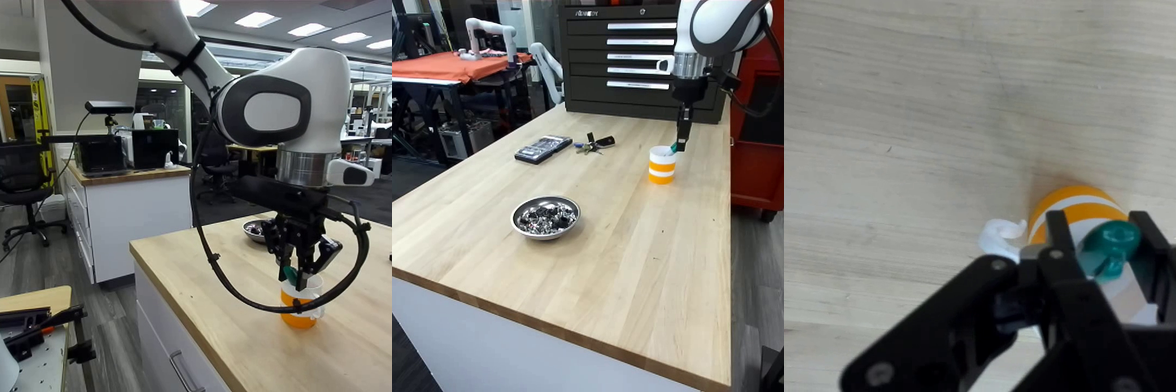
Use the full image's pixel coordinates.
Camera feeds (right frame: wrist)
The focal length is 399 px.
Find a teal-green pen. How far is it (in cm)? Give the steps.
Position in the image: (1115, 235)
Edge pixels: (1086, 235), (1128, 261)
Size in pixels = √((1128 − 1086)² + (261 − 235)²) = 49 px
Physical size ≈ 1.9 cm
Distance from the camera = focal length × physical size / size in pixels = 399 × 1.9 / 49 = 15.5 cm
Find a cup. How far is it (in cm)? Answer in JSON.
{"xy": [1081, 210], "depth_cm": 22.0}
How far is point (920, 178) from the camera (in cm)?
25.5
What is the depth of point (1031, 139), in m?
0.25
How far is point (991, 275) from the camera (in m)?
0.11
